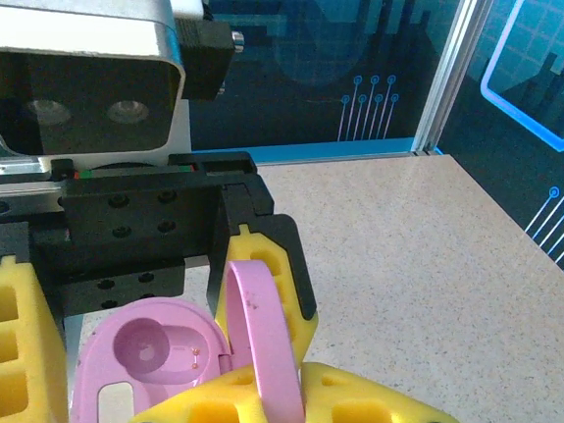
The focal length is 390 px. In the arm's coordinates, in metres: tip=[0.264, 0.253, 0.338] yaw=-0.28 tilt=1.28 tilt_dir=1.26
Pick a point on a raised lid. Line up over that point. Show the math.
Raised lid: at (264, 325)
Going straight down, the gripper lands at: (289, 382)
Offset right in the image ≈ -0.008 m
Offset up in the image ≈ 0.001 m
Image right, in the arm's axes = (cos(yaw), sin(yaw)) = (cos(-0.28), sin(-0.28)) = (0.961, -0.276)
Image up, in the arm's axes = (-sin(yaw), cos(yaw)) = (0.276, 0.961)
Move = offset right × image right + offset up × image up = -0.008 × (0.961, -0.276) + 0.001 × (0.276, 0.961) = (-0.007, 0.003) m
Target = tip + move = (0.264, 0.253) + (-0.007, 0.003) = (0.257, 0.256) m
Distance to move = √((-0.007)² + 0.003²) = 0.008 m
Lined up already (within 0.02 m)? 0.008 < 0.02, so yes
